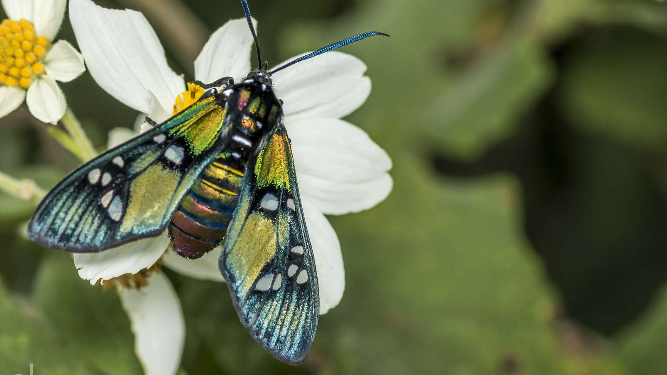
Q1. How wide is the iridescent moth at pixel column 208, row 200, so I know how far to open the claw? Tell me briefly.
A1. Something like 2.1cm.

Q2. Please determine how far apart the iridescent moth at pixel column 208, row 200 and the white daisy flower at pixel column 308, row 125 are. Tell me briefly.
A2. 1.2cm

